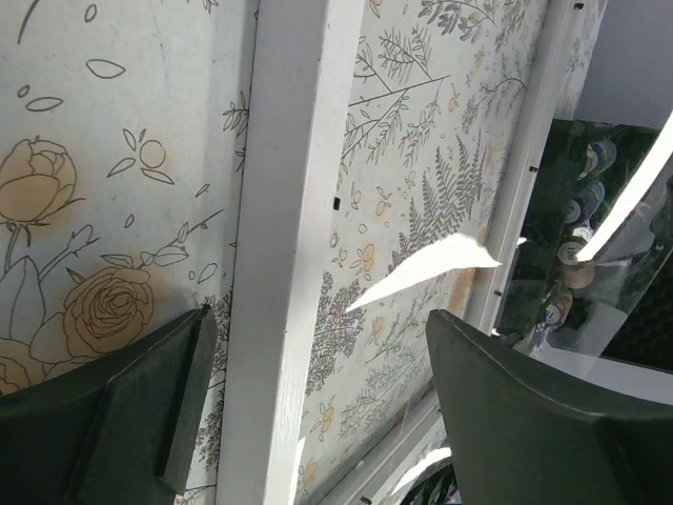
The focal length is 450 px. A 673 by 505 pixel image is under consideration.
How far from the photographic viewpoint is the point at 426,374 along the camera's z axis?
402 mm

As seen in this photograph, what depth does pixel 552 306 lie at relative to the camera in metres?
0.589

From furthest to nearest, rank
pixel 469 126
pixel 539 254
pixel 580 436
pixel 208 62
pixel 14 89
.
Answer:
pixel 539 254 > pixel 469 126 > pixel 208 62 > pixel 14 89 > pixel 580 436

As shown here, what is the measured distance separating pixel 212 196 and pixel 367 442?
25.0cm

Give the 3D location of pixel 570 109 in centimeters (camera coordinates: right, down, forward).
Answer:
(30.5, -18.6, 59.6)

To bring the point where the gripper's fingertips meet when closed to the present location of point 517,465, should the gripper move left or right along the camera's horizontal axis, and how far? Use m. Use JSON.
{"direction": "right", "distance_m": 0.038}

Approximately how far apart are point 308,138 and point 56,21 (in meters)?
0.066

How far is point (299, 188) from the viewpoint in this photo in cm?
13.6

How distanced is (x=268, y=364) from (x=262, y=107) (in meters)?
0.085

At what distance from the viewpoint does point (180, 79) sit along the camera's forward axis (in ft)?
0.391

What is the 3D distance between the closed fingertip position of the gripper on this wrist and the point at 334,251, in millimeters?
65

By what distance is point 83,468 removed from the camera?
6.8 centimetres

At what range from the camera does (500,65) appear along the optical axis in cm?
32.3

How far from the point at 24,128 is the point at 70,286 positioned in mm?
39

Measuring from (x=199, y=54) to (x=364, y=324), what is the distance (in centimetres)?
17.7

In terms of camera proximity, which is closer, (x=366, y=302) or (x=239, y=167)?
(x=239, y=167)

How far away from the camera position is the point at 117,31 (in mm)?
102

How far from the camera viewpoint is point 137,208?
119mm

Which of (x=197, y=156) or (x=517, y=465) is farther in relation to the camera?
(x=197, y=156)

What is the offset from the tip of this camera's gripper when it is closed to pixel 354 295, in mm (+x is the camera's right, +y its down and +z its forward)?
(15, 2, 91)

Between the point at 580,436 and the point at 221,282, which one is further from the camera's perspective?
the point at 221,282

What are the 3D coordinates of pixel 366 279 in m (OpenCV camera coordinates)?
(0.016, 0.015, 0.245)

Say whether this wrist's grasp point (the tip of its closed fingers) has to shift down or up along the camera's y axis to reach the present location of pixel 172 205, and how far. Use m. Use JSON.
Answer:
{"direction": "up", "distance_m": 0.034}

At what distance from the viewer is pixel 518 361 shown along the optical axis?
97 millimetres

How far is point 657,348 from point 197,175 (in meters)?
0.761

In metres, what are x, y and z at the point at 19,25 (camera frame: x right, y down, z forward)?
(-0.062, -0.044, 0.086)

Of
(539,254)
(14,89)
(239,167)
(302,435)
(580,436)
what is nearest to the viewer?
(580,436)
